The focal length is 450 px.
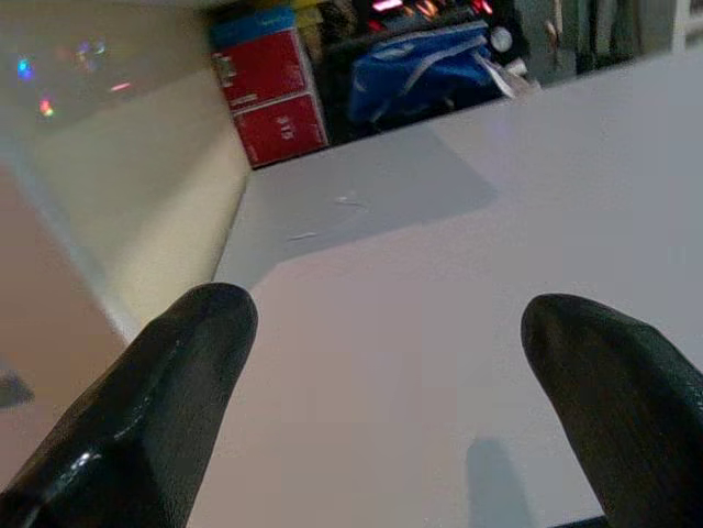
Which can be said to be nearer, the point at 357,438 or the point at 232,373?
the point at 232,373

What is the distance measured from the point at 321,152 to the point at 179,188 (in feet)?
1.124

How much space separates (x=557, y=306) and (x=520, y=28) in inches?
44.25

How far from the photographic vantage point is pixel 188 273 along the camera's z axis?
1.409 feet

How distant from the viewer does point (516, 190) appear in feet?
1.506

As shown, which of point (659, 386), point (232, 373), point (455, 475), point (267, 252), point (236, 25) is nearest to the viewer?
point (659, 386)

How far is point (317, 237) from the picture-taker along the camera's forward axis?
480mm

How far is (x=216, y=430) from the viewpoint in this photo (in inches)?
3.31

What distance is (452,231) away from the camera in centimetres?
41.7

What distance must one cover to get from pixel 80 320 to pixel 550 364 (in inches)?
12.11

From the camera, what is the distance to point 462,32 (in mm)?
820

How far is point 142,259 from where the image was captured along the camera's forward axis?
0.352m

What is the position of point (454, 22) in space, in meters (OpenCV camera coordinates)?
(0.221, -0.557, 1.022)

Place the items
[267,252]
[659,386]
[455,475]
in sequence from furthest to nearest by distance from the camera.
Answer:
[267,252] > [455,475] > [659,386]

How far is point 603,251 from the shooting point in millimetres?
335

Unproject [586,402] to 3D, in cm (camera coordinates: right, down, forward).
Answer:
(4.2, 2.5, 8.1)

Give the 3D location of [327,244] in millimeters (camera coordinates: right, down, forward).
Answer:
(-31, -20, 458)

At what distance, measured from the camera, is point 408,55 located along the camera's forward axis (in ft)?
2.660

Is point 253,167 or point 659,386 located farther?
point 253,167

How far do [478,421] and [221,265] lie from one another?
0.338 metres

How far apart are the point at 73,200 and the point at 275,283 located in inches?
7.08

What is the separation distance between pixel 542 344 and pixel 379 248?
33.1cm

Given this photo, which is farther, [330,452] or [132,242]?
[132,242]
